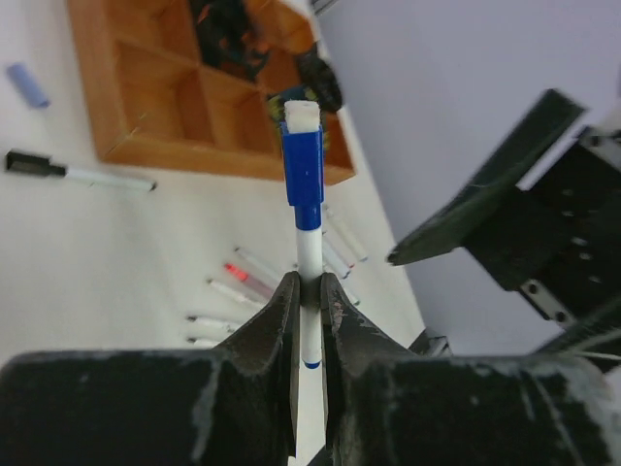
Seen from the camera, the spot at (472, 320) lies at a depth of 71.6 cm.
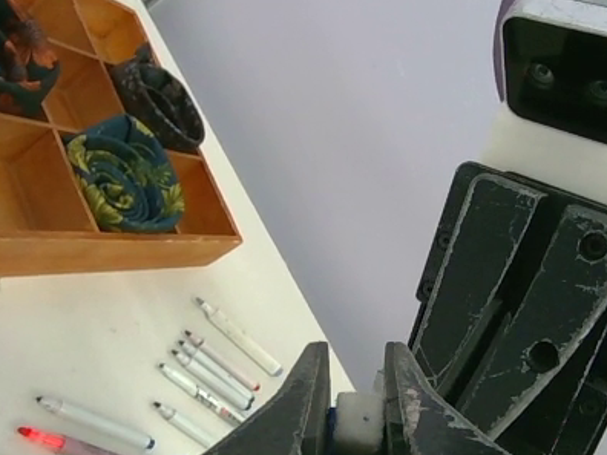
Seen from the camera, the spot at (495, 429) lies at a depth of 15.3 cm.
